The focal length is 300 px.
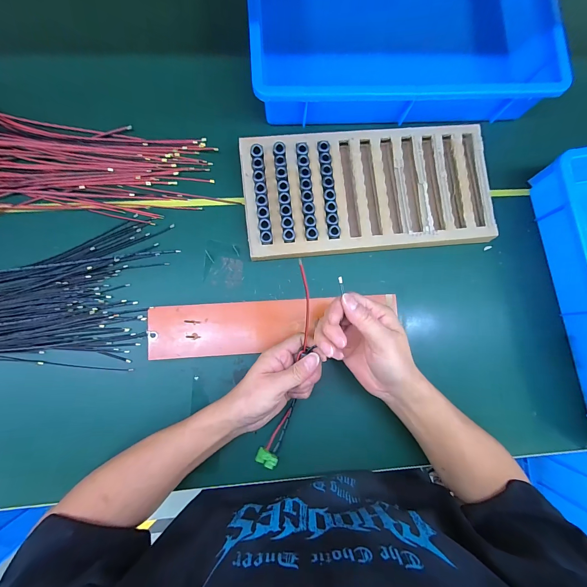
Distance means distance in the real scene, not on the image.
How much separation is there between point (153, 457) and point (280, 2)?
67.0 cm

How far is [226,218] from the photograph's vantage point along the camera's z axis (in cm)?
44.2

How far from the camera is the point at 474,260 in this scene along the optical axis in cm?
44.7

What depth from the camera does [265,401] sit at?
1.080ft

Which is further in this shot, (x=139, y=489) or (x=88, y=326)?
(x=88, y=326)

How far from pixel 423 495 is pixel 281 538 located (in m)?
0.212

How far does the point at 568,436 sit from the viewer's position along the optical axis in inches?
16.33

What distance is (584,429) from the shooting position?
0.410m

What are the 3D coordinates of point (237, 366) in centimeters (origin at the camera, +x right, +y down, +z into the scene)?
(-7.8, 10.1, 41.1)

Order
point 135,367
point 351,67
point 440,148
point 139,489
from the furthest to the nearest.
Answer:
point 351,67 → point 440,148 → point 135,367 → point 139,489

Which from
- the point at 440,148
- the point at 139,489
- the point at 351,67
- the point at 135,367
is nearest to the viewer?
the point at 139,489

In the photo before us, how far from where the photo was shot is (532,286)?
0.440 meters

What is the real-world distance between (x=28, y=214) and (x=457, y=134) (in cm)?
61.8

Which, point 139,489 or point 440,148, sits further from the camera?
point 440,148

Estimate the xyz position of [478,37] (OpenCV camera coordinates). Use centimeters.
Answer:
(30.0, -41.3, 49.7)

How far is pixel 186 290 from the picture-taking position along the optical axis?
0.427 meters

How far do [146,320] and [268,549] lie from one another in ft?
0.999

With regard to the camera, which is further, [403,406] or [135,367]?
[135,367]

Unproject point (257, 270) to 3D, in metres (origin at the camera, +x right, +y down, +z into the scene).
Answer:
(-0.051, -0.032, 0.433)

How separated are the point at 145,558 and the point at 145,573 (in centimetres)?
2.5

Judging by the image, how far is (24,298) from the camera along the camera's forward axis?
402 mm

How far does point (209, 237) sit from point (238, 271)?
64mm

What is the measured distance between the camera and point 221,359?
41.2cm
